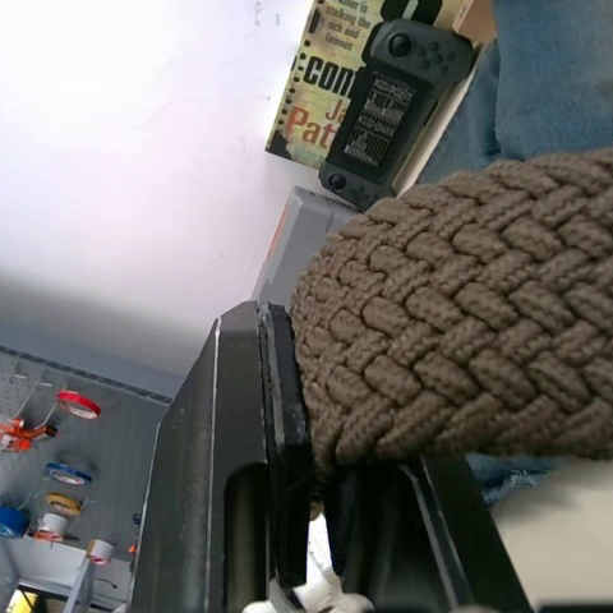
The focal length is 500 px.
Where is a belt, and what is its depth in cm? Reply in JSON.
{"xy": [494, 321], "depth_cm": 5.8}
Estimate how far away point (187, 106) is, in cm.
69.2
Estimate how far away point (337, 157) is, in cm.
62.9
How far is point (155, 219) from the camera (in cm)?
83.0
